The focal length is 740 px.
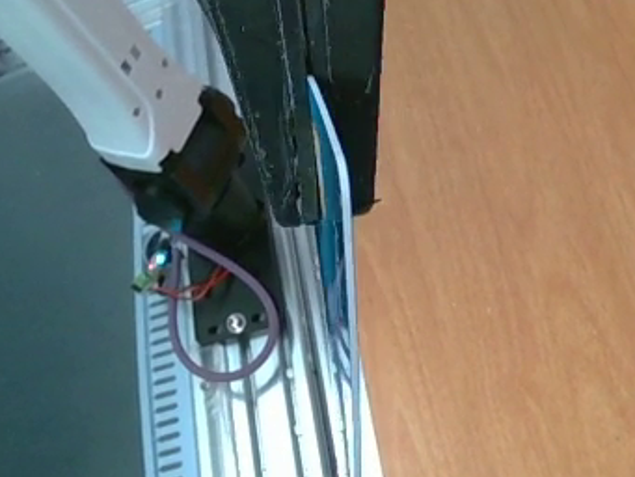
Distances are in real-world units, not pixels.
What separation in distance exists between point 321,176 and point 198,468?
0.458m

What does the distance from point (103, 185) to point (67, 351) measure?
15.5cm

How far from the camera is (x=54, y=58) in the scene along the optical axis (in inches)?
15.36

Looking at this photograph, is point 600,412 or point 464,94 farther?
point 464,94

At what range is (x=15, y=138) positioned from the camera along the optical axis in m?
0.730

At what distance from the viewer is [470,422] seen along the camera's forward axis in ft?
1.549

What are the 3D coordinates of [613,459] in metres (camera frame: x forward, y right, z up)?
(0.434, 0.182, -0.136)

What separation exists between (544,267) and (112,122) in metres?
0.299

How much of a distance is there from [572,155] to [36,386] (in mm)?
455

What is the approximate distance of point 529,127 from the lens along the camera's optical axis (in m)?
0.560

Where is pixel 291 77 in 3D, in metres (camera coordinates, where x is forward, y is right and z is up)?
(0.093, -0.003, 0.020)

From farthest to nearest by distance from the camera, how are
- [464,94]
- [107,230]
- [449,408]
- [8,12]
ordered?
[107,230], [464,94], [449,408], [8,12]

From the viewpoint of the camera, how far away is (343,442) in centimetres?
48.9

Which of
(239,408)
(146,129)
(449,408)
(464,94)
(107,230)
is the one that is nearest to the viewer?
(146,129)

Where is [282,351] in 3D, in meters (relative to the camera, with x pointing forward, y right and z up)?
(0.538, -0.026, -0.083)

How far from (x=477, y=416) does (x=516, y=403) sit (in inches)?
1.06

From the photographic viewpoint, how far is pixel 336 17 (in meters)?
0.091

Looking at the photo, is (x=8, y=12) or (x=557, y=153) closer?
(x=8, y=12)

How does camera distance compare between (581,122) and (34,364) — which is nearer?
(581,122)

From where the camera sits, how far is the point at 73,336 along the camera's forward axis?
0.601m

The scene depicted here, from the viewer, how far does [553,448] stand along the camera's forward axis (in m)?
0.448

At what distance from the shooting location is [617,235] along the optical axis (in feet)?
1.636

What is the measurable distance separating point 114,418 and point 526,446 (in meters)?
0.303
